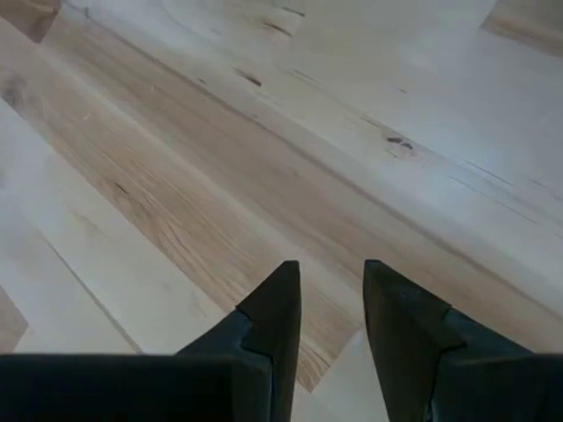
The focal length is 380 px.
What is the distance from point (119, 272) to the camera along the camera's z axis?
0.197 meters

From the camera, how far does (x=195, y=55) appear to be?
0.197 m

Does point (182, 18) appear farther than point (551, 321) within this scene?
Yes

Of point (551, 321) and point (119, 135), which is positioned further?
point (119, 135)

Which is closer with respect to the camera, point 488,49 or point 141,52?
point 488,49

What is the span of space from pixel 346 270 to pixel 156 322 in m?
0.097

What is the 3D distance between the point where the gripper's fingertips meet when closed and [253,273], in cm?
6.4

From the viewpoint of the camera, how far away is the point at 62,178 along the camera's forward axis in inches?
8.81

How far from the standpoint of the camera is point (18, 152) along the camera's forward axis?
0.244 meters

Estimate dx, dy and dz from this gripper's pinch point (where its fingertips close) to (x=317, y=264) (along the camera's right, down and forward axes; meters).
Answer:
(0.001, 0.002, 0.047)

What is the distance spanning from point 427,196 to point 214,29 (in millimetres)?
135

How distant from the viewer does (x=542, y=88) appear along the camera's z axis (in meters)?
0.131

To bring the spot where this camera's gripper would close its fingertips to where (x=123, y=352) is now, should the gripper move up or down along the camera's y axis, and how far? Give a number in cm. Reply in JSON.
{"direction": "down", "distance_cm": 5.0}

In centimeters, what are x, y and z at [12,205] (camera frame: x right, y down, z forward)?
(-16.7, -0.3, 23.9)

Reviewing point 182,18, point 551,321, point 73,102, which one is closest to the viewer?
point 551,321

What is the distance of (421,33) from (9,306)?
0.264 metres

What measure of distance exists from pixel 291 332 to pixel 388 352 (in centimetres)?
2.2

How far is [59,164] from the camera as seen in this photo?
22.7cm

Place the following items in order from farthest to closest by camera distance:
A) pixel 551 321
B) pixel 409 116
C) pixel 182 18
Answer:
pixel 182 18
pixel 409 116
pixel 551 321

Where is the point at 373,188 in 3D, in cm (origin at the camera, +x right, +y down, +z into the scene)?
(3.7, -0.9, 15.1)

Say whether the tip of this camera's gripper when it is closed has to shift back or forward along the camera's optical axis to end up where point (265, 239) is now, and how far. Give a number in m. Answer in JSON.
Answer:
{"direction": "forward", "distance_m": 0.058}

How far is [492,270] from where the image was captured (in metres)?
0.130

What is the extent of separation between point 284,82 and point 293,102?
11 mm

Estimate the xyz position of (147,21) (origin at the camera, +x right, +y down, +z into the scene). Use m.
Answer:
(-0.075, -0.106, 0.214)

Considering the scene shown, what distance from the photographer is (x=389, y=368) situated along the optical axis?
0.265 feet

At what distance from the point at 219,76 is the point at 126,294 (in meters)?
0.119

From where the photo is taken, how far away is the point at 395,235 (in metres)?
0.145
